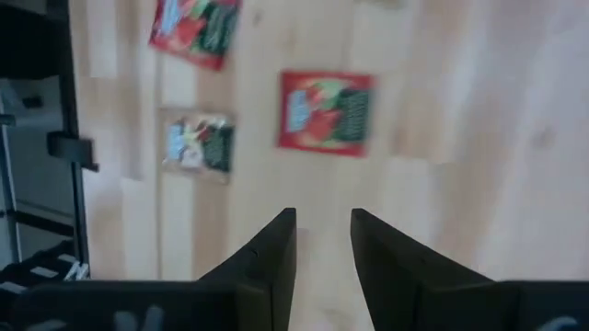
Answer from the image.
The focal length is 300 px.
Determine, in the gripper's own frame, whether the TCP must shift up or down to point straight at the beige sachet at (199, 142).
Down
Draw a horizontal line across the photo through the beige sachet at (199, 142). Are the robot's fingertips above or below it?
Below
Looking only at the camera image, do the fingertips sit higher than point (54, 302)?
Yes
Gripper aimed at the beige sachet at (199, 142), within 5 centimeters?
No
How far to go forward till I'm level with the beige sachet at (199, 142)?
17.1 centimeters
